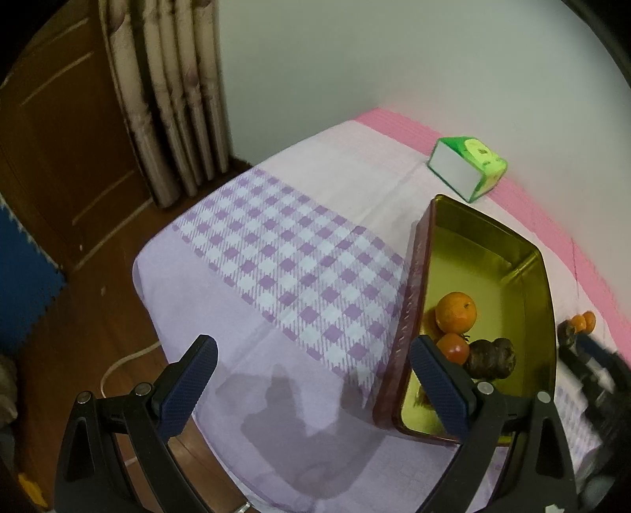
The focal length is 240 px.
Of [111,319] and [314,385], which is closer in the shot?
[314,385]

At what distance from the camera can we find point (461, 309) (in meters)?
0.181

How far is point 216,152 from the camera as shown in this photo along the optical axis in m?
0.942

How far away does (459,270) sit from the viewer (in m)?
0.239

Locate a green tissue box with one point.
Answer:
(467, 168)

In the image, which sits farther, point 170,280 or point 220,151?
point 220,151

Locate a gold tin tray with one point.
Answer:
(529, 253)

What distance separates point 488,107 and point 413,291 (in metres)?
0.462

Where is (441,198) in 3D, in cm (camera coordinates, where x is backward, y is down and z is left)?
(-23.3, -7.7, -14.0)

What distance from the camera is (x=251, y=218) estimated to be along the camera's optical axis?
0.258 m

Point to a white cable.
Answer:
(118, 363)

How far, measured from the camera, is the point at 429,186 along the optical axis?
0.318 metres

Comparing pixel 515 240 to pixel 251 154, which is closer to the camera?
pixel 515 240

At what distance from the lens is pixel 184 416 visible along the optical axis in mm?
68

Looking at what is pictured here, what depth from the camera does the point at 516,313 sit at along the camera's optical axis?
0.214m

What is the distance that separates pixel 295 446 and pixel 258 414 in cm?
3.8

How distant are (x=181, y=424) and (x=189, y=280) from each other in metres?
0.171

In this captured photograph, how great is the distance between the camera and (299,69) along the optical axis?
20.61 inches

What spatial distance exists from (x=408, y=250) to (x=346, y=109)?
506 millimetres

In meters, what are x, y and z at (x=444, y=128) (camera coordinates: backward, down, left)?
(-0.425, -0.317, -0.294)
